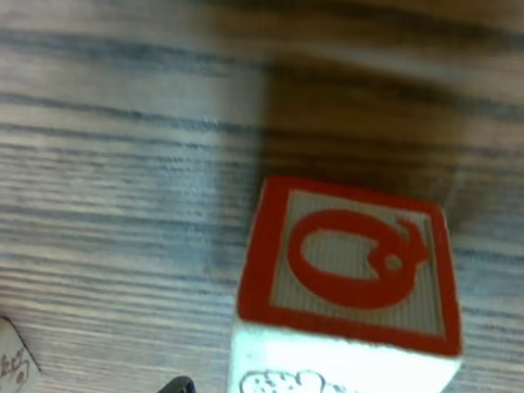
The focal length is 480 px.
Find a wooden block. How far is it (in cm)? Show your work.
Position in the image: (347, 349)
Endpoints: (239, 297), (460, 337)
Apparent size = √((460 - 239)² + (337 - 297)²) = 225 px
Actual size ≈ 2.9 cm
Depth = focal length · actual size / apparent size = 480 · 2.9 / 225 = 6.2 cm
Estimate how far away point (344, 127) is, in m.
0.072
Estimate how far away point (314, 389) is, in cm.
6.8
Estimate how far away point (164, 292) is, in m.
0.106
